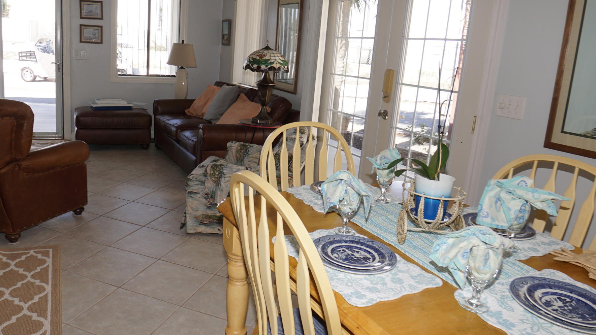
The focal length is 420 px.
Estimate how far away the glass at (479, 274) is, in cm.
111.8
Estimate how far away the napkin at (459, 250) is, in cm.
105.5
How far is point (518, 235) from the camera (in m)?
1.660
